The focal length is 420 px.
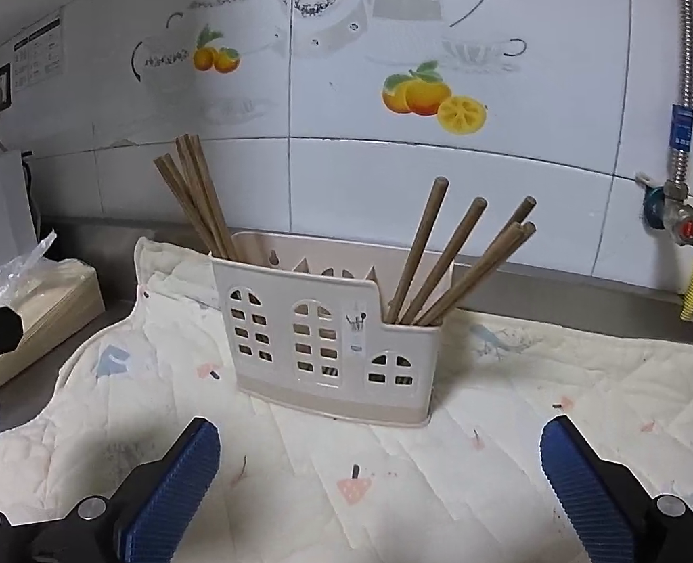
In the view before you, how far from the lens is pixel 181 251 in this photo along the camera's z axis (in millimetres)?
471

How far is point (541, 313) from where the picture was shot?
38.6 centimetres

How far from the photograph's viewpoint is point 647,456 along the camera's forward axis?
0.288 meters

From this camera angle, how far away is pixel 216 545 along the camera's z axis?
24.0 centimetres

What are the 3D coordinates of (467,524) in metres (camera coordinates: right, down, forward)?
(0.086, 0.176, 0.256)

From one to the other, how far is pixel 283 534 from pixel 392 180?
1.088 feet

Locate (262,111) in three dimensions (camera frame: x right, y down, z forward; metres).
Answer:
(-0.093, -0.184, 0.420)

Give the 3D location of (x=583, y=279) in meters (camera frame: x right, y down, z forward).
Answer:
(0.236, -0.004, 0.369)

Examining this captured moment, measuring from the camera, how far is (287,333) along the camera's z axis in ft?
1.108

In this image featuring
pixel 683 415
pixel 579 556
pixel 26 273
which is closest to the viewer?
pixel 579 556

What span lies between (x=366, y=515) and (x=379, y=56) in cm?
39.7

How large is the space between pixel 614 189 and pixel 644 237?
6.2cm

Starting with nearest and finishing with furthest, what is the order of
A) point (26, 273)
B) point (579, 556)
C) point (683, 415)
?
point (579, 556), point (683, 415), point (26, 273)

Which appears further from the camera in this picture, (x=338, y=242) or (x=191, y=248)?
(x=191, y=248)

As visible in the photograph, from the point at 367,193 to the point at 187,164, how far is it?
7.63 inches

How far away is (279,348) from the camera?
13.73 inches

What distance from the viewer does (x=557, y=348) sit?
1.248 ft

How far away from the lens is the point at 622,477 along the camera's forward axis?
0.071 metres

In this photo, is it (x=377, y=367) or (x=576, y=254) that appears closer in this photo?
(x=377, y=367)

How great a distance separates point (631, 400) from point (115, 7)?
0.788 metres

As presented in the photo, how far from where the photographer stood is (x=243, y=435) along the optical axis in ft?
1.122

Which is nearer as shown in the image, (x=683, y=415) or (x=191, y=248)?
(x=683, y=415)

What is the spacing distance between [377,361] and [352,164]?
205 mm
